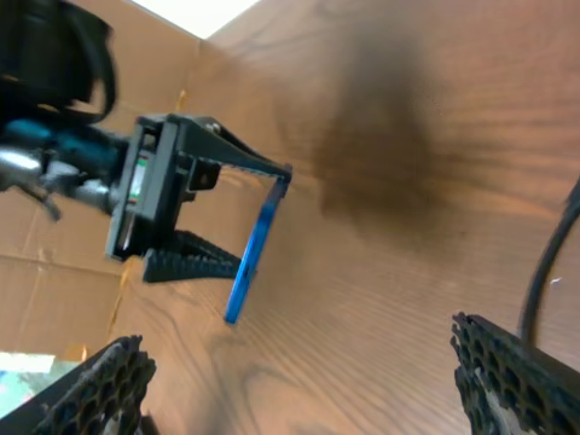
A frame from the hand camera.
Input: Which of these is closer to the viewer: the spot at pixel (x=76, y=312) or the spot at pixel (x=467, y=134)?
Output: The spot at pixel (x=467, y=134).
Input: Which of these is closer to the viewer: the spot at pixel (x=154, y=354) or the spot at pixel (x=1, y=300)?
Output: The spot at pixel (x=154, y=354).
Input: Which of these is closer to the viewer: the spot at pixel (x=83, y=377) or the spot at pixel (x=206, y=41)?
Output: The spot at pixel (x=83, y=377).
